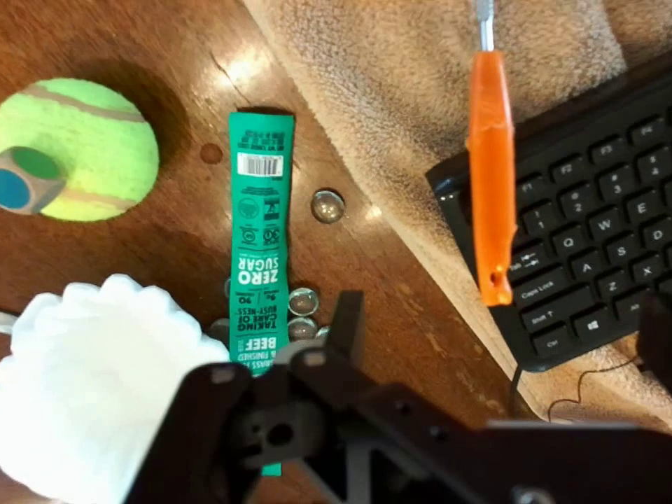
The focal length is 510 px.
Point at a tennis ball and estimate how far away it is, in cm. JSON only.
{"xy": [71, 128], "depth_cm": 20.6}
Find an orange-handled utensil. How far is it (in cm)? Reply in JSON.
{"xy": [491, 131], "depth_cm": 19.8}
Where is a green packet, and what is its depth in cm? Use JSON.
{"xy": [260, 131], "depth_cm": 25.3}
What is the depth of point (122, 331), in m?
0.302
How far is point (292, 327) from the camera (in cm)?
31.7
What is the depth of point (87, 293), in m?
0.258
